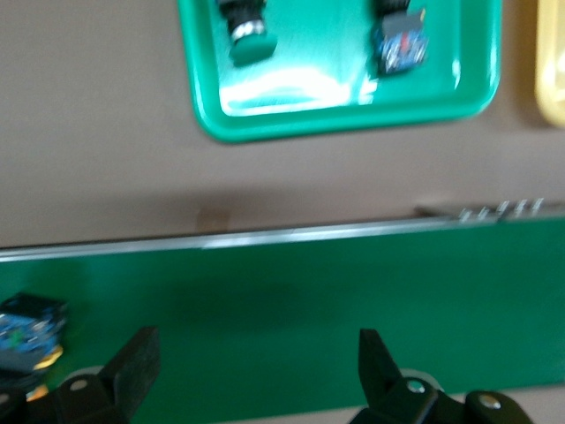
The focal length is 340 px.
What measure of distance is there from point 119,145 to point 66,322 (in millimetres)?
147

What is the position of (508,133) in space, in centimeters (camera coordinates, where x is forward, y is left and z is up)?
(31.7, -20.9, 7.5)

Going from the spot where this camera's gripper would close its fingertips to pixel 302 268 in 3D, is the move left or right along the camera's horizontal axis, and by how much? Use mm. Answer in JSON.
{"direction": "right", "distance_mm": 24}

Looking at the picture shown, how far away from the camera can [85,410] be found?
0.095 meters

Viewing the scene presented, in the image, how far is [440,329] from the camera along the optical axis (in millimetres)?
271

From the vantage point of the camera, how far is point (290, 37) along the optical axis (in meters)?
0.287

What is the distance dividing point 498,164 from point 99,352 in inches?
14.96

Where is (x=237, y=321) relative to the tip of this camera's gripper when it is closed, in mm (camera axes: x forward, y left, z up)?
(93, 24, -21)

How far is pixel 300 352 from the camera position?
26.5 cm

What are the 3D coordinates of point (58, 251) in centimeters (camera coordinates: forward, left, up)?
(24.6, 16.4, -2.7)

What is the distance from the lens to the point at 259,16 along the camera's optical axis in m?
0.260

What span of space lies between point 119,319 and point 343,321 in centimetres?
16.8

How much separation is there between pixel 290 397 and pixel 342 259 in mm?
121

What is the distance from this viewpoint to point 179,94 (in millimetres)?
289

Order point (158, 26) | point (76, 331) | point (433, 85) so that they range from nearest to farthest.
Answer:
point (76, 331) → point (158, 26) → point (433, 85)

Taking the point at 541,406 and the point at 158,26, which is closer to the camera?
the point at 158,26

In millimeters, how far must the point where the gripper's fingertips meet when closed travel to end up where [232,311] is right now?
96

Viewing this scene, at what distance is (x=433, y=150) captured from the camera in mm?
315

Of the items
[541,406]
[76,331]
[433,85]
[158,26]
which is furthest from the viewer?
[541,406]

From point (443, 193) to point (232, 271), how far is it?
21.3 cm

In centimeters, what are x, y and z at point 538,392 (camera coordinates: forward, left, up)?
(38.0, -28.4, -20.1)

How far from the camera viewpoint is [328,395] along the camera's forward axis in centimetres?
27.4

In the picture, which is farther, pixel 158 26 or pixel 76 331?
pixel 158 26

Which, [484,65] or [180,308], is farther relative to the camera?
[484,65]

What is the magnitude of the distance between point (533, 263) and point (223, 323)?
0.247 meters

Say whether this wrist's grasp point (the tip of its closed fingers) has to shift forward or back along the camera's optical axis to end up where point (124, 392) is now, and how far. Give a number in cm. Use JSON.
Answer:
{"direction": "back", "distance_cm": 4.8}

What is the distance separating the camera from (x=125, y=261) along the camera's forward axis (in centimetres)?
24.2
